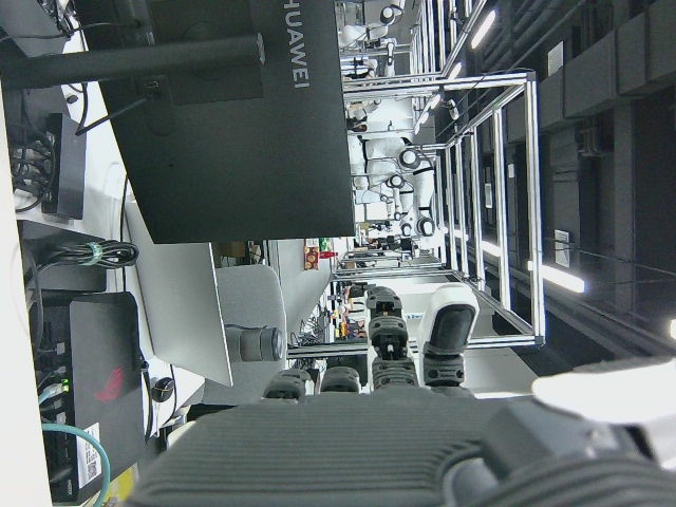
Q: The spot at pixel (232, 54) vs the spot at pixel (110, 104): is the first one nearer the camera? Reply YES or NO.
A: YES
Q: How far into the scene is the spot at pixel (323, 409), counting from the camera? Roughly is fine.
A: 4 in
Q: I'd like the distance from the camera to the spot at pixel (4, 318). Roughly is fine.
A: 20 in
